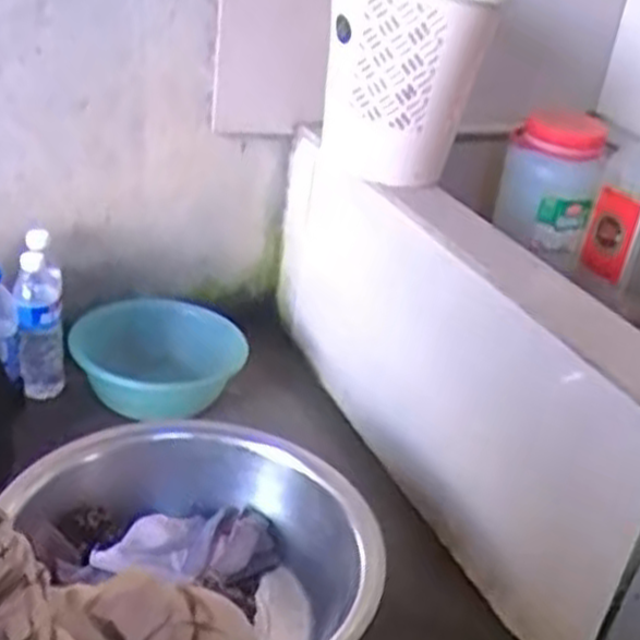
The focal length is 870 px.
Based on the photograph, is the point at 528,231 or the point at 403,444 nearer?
the point at 403,444

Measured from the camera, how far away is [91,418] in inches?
53.12

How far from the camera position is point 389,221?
3.920 feet

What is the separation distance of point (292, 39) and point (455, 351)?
1.614ft

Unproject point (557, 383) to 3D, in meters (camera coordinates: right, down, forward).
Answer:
(0.254, 0.067, 0.926)

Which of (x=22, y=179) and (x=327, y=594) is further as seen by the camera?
(x=22, y=179)

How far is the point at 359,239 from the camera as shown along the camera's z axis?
1.284 meters

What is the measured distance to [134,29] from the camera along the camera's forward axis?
1.257 meters

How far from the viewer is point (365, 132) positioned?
118.8cm

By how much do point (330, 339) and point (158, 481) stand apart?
16.05 inches

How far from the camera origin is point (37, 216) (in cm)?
134.3

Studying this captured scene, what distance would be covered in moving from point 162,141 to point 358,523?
70.6 centimetres

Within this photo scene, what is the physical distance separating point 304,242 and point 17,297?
1.504 ft

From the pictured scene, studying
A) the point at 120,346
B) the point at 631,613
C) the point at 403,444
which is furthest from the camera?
the point at 120,346

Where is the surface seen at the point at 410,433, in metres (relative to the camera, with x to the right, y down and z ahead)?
(0.128, 0.160, 1.227)

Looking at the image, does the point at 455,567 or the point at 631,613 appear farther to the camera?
the point at 455,567

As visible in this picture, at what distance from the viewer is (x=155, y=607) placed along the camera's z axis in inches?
15.89

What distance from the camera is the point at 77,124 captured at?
4.311ft

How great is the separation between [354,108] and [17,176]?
1.711 feet

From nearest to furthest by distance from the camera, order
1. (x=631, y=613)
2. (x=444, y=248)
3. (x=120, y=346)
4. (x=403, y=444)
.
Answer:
(x=631, y=613) < (x=444, y=248) < (x=403, y=444) < (x=120, y=346)

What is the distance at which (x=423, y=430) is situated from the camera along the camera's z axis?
3.936 feet

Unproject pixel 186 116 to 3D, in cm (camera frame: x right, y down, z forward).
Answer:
(-20.9, -32.0, 137.9)

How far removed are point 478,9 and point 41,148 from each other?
2.168ft
